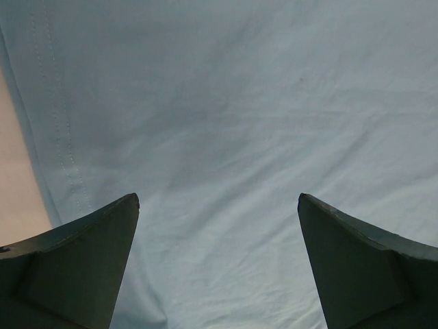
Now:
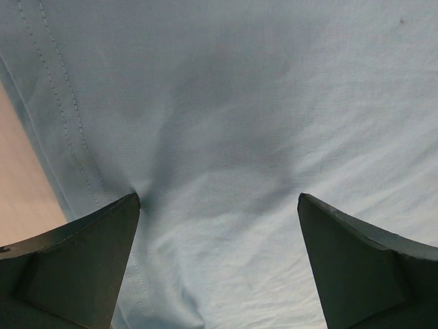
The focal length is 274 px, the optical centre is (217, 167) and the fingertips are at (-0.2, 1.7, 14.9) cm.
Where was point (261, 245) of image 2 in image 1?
[213, 244]
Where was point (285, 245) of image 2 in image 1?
[233, 243]
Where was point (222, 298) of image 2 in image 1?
[182, 295]
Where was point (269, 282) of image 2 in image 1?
[221, 278]
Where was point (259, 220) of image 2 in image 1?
[211, 221]
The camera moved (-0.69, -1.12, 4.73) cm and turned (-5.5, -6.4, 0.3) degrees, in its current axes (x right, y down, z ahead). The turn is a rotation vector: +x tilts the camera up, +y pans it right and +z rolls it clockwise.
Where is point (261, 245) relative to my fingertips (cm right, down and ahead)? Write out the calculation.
Match in image 1: (213, 244)
Lens distortion: small
With the camera's turn undone = (213, 244) rotated by (5.5, 6.4, -0.3) degrees = (244, 216)
Shift in y = 216 − 245 = -29 px
Pixels from centre = 216 − 167 = 49 px
Depth = (focal length × move down − pixels from centre × move ahead) / shift = (274 × (-1.12) − 49 × 4.73) / (-29) = (-306.88 − 231.77) / (-29) = -538.65 / (-29) = 18.6 cm
Right of the camera = (x − centre x) × depth / focal length = (261 − 217) × 18.6 / 274 = 3.0 cm
Down from the camera = (y − centre y) × depth / focal length = (245 − 167) × 18.6 / 274 = 5.3 cm
From the fingertips = (right, down, depth) − fingertips = (3.0, 5.3, 18.6) − (-0.2, 1.7, 14.9) = (3.2, 3.6, 3.7) cm
If I closed now, would that point be between the fingertips? no
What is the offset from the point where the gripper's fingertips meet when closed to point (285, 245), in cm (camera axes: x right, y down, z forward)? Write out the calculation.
Match in image 1: (233, 243)
Lens distortion: small
With the camera's turn undone = (233, 243) rotated by (5.5, 6.4, -0.3) degrees = (264, 216)
Shift in y = 216 − 245 = -29 px
Pixels from centre = 216 − 167 = 49 px
Depth = (focal length × move down − pixels from centre × move ahead) / shift = (274 × (-1.12) − 49 × 4.73) / (-29) = (-306.88 − 231.77) / (-29) = -538.65 / (-29) = 18.6 cm
Right of the camera = (x − centre x) × depth / focal length = (285 − 217) × 18.6 / 274 = 4.6 cm
Down from the camera = (y − centre y) × depth / focal length = (245 − 167) × 18.6 / 274 = 5.3 cm
From the fingertips = (right, down, depth) − fingertips = (4.6, 5.3, 18.6) − (-0.2, 1.7, 14.9) = (4.8, 3.6, 3.7) cm
If I closed now, would that point be between the fingertips? no
